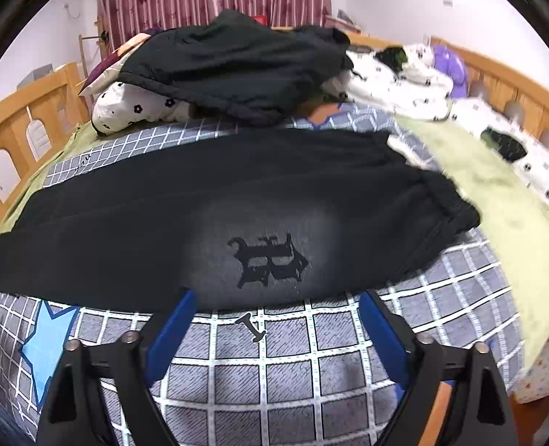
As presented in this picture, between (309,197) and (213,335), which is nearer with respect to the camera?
(213,335)

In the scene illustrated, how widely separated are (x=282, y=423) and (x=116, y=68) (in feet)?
2.942

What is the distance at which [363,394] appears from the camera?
0.422 feet

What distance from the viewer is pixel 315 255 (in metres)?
0.207

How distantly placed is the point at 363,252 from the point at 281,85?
1.215 feet

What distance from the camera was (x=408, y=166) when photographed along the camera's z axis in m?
0.267

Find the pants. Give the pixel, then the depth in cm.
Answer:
[200,208], 24.4 cm

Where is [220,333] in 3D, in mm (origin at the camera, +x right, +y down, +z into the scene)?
(-47, 95, 173)

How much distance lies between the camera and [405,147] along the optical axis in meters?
0.315

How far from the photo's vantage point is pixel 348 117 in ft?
1.479

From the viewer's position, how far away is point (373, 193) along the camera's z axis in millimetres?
250

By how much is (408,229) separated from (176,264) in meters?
0.244

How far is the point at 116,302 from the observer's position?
0.599 feet

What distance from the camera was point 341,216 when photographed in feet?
0.772

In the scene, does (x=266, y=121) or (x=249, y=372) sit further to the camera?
(x=266, y=121)

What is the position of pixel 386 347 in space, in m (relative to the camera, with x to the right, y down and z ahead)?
(0.046, 0.051, 0.075)

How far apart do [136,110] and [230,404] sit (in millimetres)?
661

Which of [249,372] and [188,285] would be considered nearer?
[249,372]
